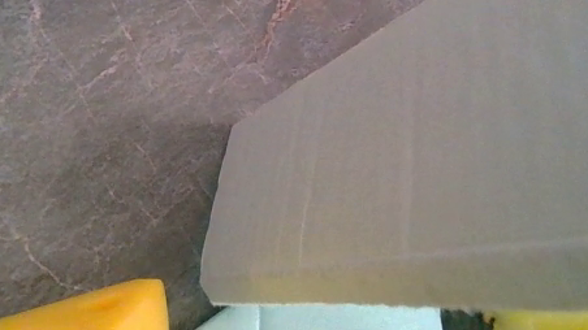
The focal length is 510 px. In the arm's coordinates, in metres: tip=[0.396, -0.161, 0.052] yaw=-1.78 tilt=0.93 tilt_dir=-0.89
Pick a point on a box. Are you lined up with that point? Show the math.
Box: at (445, 164)
Going straight down, the gripper lands at: (244, 280)
Offset right in the picture ≈ -0.009 m (measured parallel to the ground, though from here the point appears right of the landing spot)
Offset up in the picture ≈ 0.019 m
Picture right, in the arm's axes = (cos(yaw), sin(yaw)) = (cos(-1.78), sin(-1.78)) = (-0.208, -0.978)
Picture up, in the arm's axes = (-sin(yaw), cos(yaw)) = (0.978, -0.208)
Move = offset right × picture right + offset up × picture up = -0.009 × (-0.208, -0.978) + 0.019 × (0.978, -0.208) = (0.020, 0.005) m
Goal = tip + move = (0.396, -0.161) + (0.020, 0.005) = (0.416, -0.156) m
Length of the move = √(0.020² + 0.005²) = 0.021 m
Lined up (within 0.02 m)? 0.021 ≥ 0.02, so no
